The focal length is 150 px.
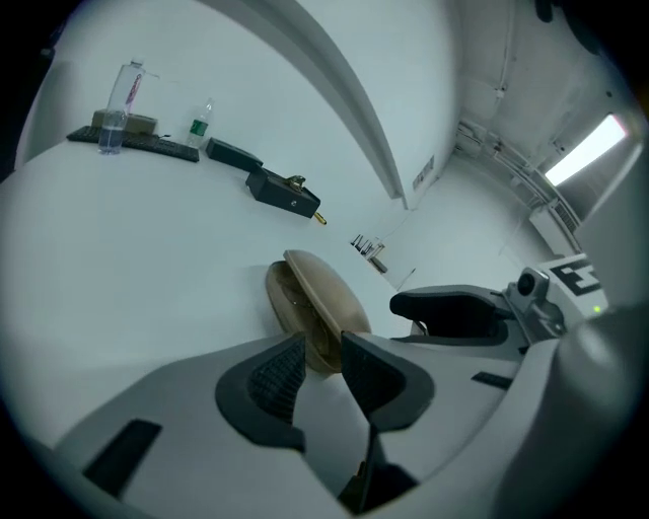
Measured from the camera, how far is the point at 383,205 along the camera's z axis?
211.5cm

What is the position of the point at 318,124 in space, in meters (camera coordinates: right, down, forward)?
(-0.031, -0.811, 0.745)

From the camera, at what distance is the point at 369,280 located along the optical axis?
1.505 ft

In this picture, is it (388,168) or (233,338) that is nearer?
(233,338)

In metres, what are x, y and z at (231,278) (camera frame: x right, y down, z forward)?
(-0.113, 0.024, 0.170)

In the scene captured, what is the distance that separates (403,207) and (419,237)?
0.629 meters

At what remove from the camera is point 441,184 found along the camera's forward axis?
2.246 metres

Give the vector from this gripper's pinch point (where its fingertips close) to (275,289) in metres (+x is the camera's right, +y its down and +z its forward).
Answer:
(-0.066, -0.017, 0.065)

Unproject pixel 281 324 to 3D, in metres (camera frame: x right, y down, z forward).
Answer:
(-0.049, 0.077, 0.165)

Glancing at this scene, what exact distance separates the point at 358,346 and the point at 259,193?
17.36 inches

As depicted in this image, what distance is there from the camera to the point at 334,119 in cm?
76.6

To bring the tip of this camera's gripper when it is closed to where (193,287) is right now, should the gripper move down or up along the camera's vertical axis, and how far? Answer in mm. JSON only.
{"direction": "up", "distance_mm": 24}

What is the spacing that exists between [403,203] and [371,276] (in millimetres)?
2361

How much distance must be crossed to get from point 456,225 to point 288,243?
3051 millimetres

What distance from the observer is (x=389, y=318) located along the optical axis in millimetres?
345

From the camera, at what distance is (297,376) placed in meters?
0.094

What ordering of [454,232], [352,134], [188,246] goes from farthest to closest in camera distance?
1. [454,232]
2. [352,134]
3. [188,246]

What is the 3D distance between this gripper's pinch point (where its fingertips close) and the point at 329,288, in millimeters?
48

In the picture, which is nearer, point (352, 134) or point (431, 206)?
point (352, 134)

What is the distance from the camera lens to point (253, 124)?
54.9 cm

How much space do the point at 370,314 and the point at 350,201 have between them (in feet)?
4.764

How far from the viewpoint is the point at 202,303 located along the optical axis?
0.124 metres

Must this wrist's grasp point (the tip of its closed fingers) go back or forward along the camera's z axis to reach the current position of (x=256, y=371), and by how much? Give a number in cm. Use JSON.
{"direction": "back", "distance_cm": 5.1}

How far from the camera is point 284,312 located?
0.160 metres

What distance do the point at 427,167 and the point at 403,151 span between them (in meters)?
0.994

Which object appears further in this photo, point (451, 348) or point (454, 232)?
point (454, 232)

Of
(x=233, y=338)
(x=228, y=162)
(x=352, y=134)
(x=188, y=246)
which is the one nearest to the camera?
(x=233, y=338)
